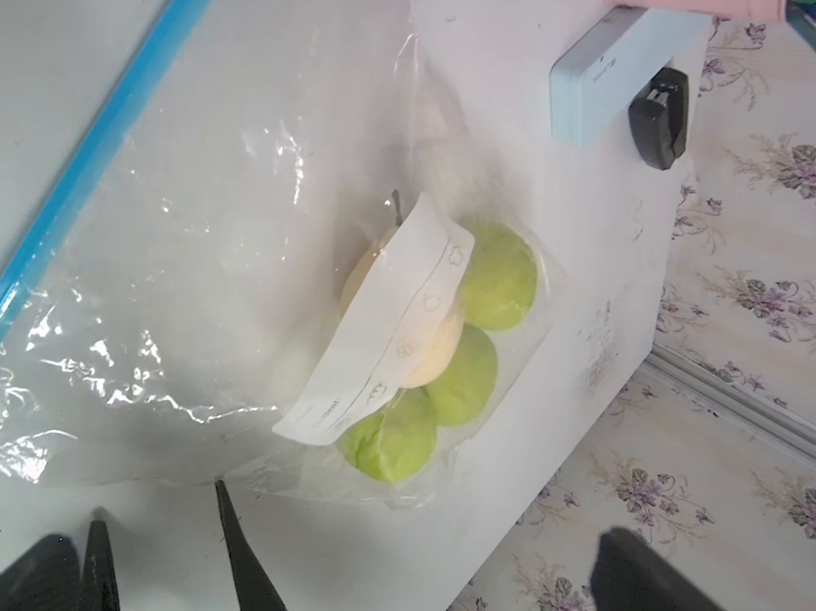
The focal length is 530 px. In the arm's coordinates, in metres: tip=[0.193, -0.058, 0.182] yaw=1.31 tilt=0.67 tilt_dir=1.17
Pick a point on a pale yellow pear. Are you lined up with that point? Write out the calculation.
Pale yellow pear: pixel (433, 357)
Where the gripper would land, going straight down: (71, 202)
Gap right in the picture ≈ 0.151 m
Gap up in the picture ≈ -0.111 m
Picture right, in the arm's axes = (cos(yaw), sin(yaw)) = (cos(1.31), sin(1.31)) = (0.258, 0.966)
Picture up, in the arm's axes = (-sin(yaw), cos(yaw)) = (-0.966, 0.258)
Move = gap right · picture right + gap up · picture up = 0.151 · (0.258, 0.966) + (-0.111) · (-0.966, 0.258) = (0.146, 0.117) m
Target = tip + move = (0.193, -0.058) + (0.146, 0.117) = (0.339, 0.059) m
Distance to move = √(0.146² + 0.117²) = 0.187 m
Lined up (within 0.02 m)? 0.187 ≥ 0.02, so no
